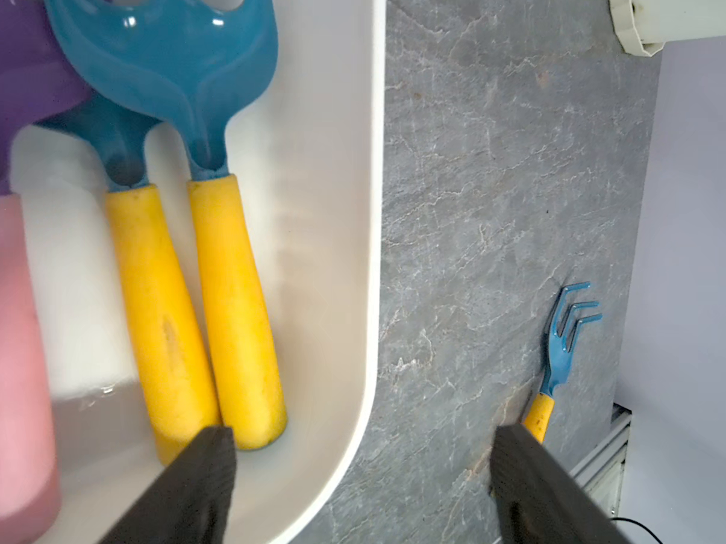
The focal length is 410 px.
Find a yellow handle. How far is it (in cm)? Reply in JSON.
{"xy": [244, 362], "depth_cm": 15.6}
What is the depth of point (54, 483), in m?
0.131
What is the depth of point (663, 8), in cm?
38.8
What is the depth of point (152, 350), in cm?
14.2
